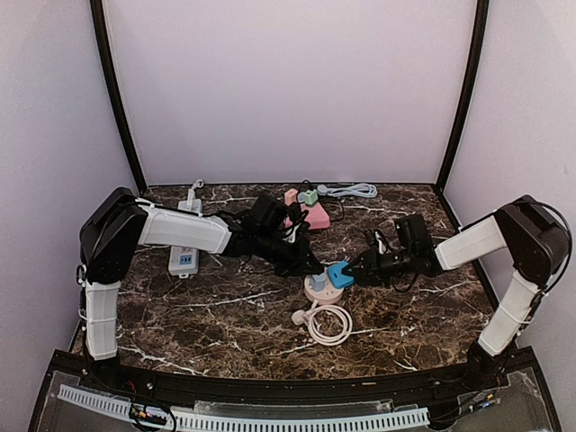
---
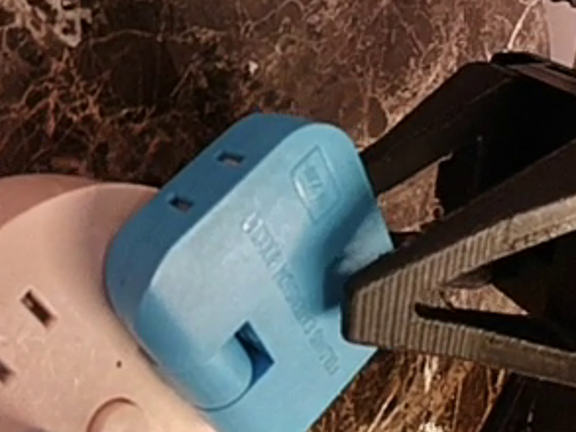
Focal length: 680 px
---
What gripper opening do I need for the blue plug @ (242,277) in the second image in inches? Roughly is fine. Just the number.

2

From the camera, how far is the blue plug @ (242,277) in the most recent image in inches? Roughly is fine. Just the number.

5

